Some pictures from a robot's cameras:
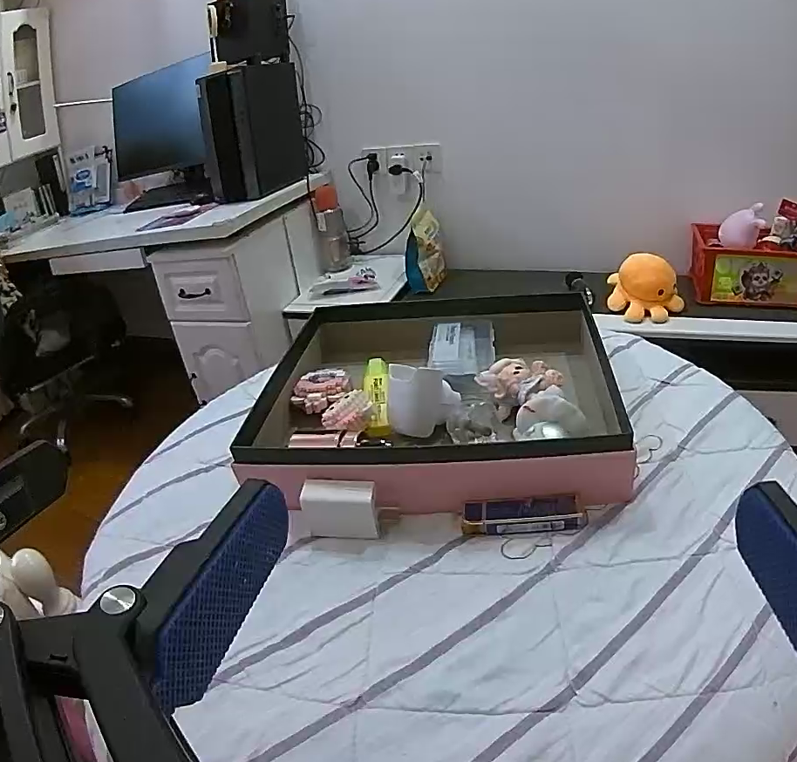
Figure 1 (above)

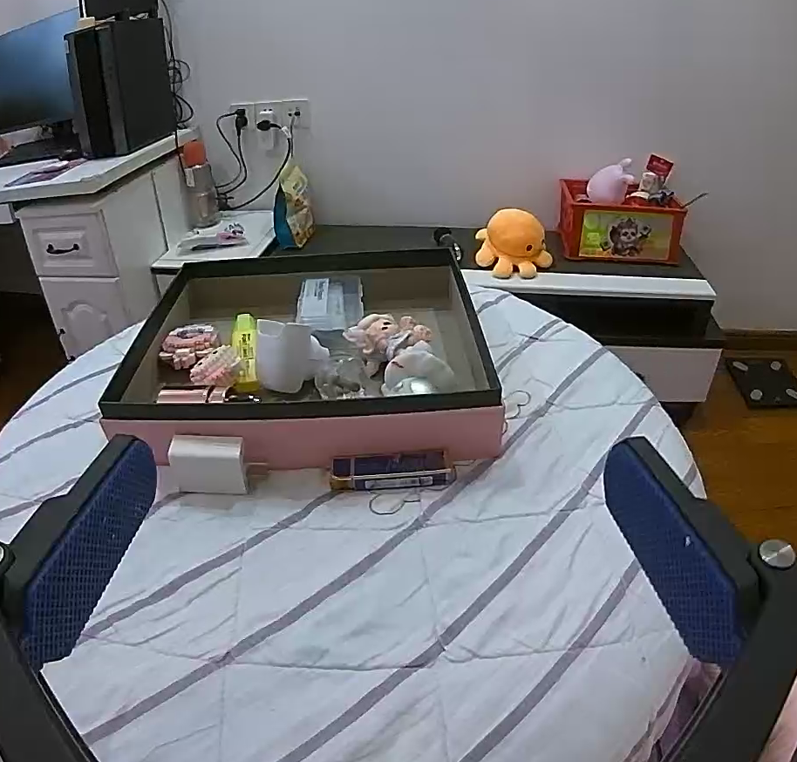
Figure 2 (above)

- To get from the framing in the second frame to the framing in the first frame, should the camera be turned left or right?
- Left.
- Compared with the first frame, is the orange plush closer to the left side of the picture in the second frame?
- Yes.
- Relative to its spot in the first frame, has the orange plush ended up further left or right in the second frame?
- Left.
